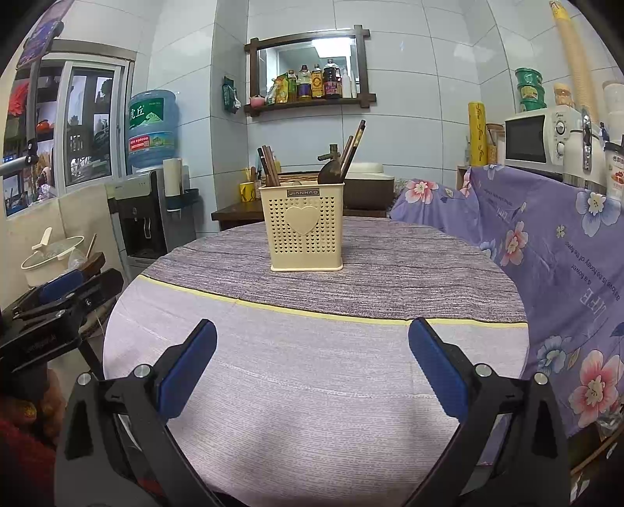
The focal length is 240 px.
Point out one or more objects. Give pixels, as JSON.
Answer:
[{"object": "white microwave", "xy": [539, 134]}]

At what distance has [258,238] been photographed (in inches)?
25.02

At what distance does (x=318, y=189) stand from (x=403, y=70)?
1285 millimetres

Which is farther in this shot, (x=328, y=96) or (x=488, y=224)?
(x=328, y=96)

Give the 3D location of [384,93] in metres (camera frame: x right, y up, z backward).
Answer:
(0.420, 0.920, -1.120)

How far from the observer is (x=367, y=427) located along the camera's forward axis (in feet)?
0.503

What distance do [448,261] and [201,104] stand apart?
1239 mm

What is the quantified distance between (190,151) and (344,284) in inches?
43.46

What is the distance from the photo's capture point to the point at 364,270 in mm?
427

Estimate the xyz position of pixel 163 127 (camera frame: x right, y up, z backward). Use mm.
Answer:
(-710, 594, -870)

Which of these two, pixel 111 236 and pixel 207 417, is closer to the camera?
pixel 207 417

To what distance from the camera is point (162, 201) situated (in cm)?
91.7

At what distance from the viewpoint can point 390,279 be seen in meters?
0.391

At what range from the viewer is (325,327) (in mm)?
288

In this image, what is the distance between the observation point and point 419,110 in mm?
1116

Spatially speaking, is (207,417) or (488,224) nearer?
(207,417)

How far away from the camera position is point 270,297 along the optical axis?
14.19 inches

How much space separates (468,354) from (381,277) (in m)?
0.212
